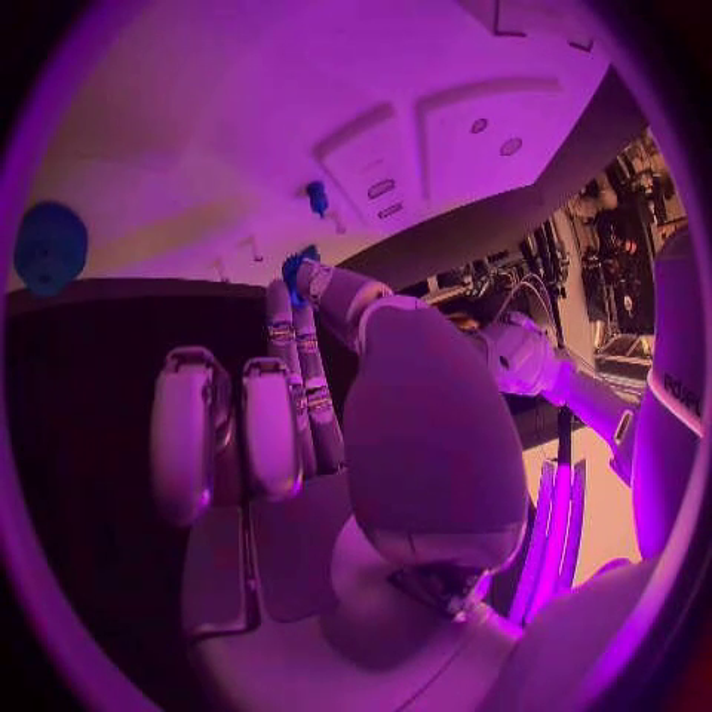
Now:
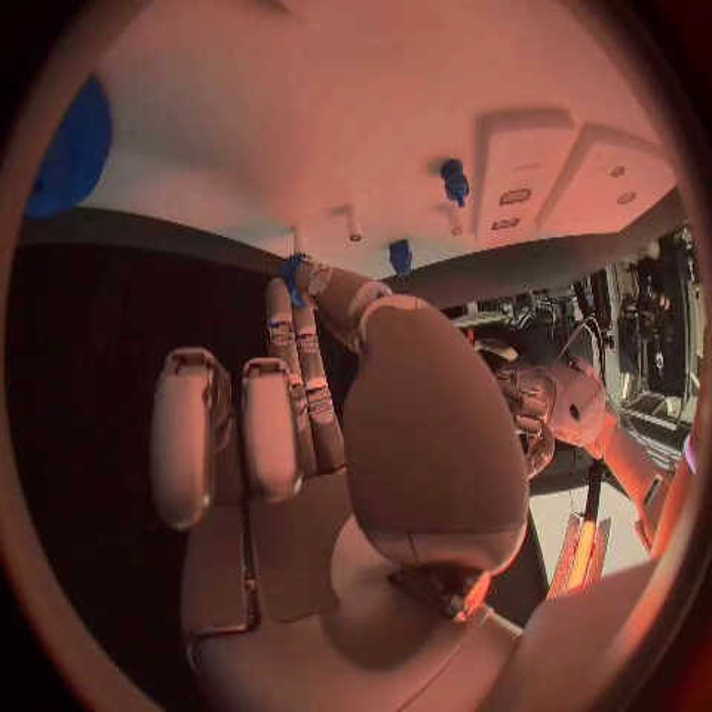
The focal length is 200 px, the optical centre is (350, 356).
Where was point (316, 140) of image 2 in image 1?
[210, 209]
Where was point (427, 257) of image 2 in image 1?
[341, 252]
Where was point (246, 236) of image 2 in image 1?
[187, 274]
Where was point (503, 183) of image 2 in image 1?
[363, 182]
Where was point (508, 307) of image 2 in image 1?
[468, 279]
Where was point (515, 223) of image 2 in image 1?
[399, 206]
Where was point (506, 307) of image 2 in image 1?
[466, 279]
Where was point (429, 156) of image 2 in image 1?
[291, 188]
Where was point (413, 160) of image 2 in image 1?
[281, 196]
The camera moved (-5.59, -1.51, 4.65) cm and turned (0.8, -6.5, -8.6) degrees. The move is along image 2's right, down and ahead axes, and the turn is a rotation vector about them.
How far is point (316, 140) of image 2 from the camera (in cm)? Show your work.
Match in image 1: (210, 209)
Lens distortion: too large to triangulate
Depth ~ 6.9 cm
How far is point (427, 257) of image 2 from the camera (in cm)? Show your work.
Match in image 1: (341, 252)
Lens distortion: too large to triangulate
Depth ~ 21.2 cm
